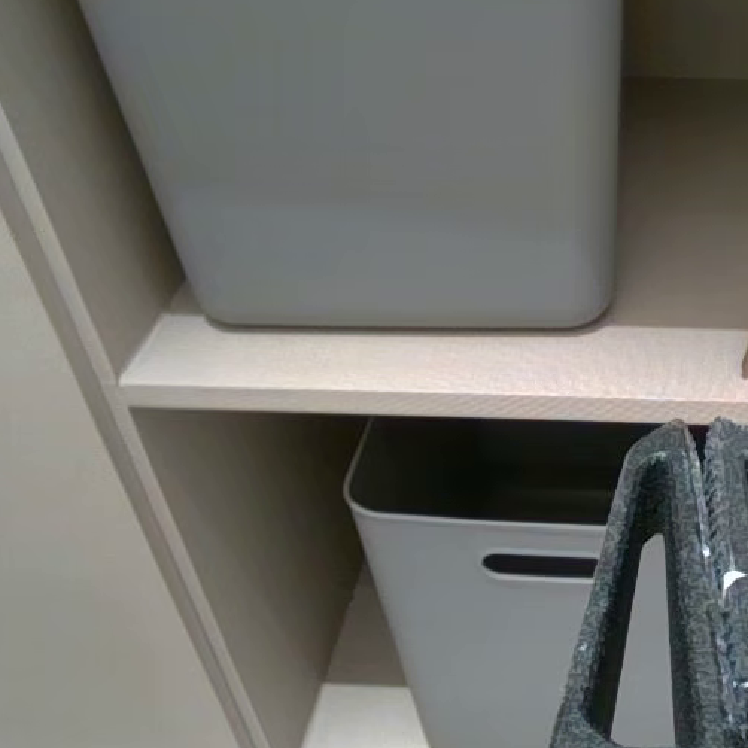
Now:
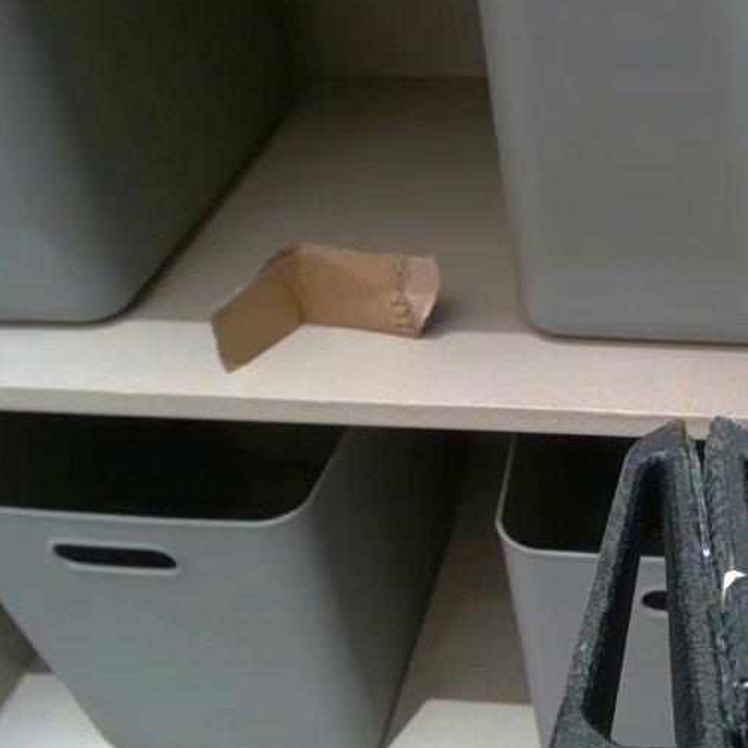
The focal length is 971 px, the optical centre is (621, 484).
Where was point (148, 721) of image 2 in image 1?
[490, 730]
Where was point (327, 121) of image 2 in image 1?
[675, 123]
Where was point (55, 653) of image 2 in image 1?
[423, 663]
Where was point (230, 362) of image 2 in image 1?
[747, 369]
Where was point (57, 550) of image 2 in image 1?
[486, 560]
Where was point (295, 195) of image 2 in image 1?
[692, 198]
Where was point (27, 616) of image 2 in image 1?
[410, 626]
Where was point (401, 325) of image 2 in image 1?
out of view
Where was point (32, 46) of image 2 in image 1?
[615, 50]
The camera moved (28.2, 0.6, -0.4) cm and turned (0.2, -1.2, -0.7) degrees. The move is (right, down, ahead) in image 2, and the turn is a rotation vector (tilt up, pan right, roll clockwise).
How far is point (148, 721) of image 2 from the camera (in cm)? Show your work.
Same point in image 1: (490, 730)
Lens distortion: small
Without the rotation = (490, 730) rotated by (-0.2, 1.2, 0.7) degrees = (508, 731)
Disparity in x = 508 - 148 = 360 px
Pixels from centre = 508 - 621 = -113 px
Depth = (focal length * move right - pixels from centre * move ahead) / disparity = (971 * 28.2 - (-113) * (-0.4)) / 360 = (27382.2 - 45.2) / 360 = 27337 / 360 = 75.9 cm
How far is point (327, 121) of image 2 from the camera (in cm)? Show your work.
Same point in image 1: (675, 123)
Lens distortion: small
Without the rotation = (675, 123) rotated by (-0.2, 1.2, 0.7) degrees = (700, 127)
Disparity in x = 700 - 327 = 373 px
Pixels from centre = 700 - 621 = 79 px
Depth = (focal length * move right - pixels from centre * move ahead) / disparity = (971 * 28.2 - 79 * (-0.4)) / 373 = (27382.2 - (-31.6)) / 373 = 27413.8 / 373 = 73.5 cm
